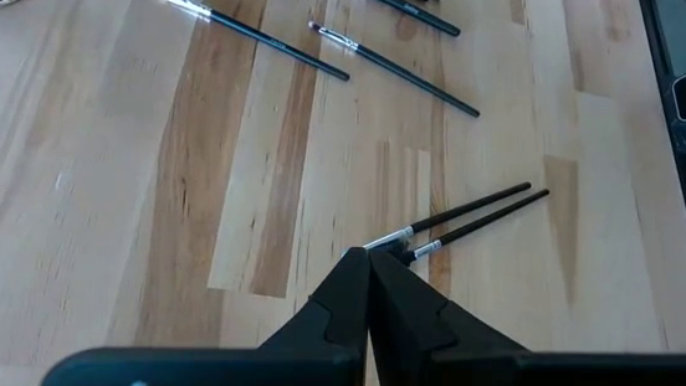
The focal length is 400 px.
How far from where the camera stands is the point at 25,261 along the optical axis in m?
0.202

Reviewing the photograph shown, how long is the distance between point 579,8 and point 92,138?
0.430 m

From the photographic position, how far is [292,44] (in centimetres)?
29.1

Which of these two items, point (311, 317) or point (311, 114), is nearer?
point (311, 317)

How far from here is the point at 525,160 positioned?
0.307 metres

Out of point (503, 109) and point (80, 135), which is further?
point (503, 109)

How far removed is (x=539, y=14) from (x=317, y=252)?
1.011 feet

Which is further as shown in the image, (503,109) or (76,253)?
(503,109)

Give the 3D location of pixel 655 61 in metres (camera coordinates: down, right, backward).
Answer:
(-0.126, 0.299, -0.389)

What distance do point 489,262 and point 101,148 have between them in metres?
0.252

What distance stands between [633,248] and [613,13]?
0.244 meters

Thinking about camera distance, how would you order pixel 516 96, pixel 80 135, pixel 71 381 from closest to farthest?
pixel 71 381 < pixel 80 135 < pixel 516 96

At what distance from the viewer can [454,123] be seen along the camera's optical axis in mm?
302

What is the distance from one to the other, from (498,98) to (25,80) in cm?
32.5

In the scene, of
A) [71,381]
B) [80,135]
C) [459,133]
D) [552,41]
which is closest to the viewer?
[71,381]

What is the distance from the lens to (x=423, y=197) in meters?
0.274

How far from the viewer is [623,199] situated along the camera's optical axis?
31.8 centimetres

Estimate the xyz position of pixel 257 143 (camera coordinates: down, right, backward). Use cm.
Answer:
(-3.2, -5.5, -25.7)

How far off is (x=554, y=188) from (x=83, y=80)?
0.331 metres

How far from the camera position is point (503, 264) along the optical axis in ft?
0.891

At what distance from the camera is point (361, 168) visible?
270mm

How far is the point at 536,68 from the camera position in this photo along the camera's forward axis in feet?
1.132

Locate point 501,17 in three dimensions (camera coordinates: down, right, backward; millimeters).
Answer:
(-154, 139, -357)
